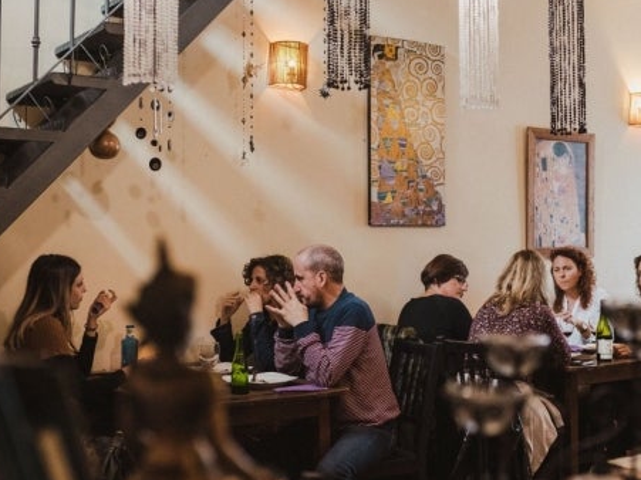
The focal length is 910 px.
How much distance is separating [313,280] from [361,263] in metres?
2.07

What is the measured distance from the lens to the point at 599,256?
23.6ft

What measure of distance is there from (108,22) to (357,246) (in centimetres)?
232

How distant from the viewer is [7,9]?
5.01 meters

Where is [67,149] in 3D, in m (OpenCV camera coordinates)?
(-1.21, -0.44, 4.45)

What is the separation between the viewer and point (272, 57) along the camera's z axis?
226 inches

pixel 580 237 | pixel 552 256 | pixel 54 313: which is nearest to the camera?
pixel 54 313

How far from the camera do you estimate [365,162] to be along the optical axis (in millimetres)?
6128

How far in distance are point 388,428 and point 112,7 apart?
2.59 meters

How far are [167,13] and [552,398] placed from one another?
2.60m

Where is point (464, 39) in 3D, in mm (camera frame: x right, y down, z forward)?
(687, -964, 4304)

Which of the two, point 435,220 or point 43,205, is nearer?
point 43,205

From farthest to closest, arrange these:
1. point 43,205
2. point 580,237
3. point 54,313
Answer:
point 580,237, point 43,205, point 54,313

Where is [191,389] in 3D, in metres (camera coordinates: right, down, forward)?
(-0.13, 0.15, 0.92)

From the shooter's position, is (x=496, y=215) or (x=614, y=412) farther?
(x=496, y=215)

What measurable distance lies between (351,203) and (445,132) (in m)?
0.93

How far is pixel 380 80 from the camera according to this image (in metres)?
6.12

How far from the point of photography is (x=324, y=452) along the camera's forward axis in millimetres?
3815

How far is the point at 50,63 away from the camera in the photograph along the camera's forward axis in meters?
5.13

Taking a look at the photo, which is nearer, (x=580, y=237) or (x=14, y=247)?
(x=14, y=247)

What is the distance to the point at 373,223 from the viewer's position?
20.0 feet

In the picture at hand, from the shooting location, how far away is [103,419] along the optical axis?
431 cm

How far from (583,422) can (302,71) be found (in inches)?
107
